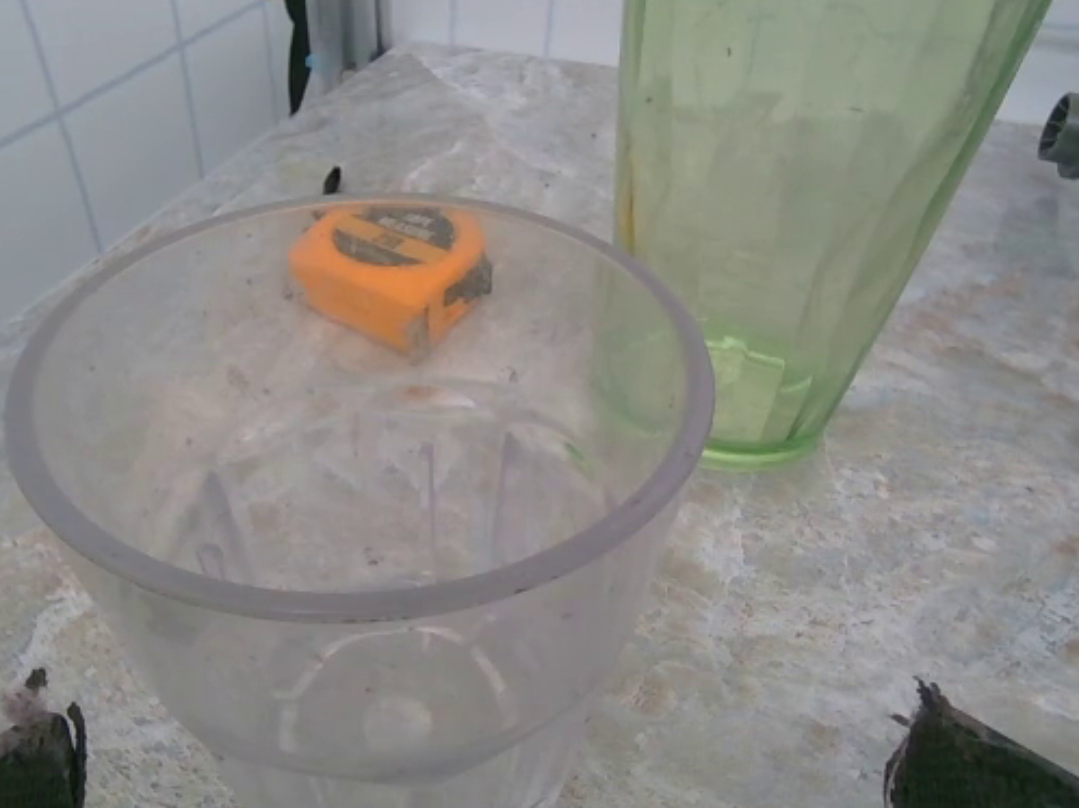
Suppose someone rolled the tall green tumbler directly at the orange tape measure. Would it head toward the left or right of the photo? left
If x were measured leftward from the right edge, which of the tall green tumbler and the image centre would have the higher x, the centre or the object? the centre
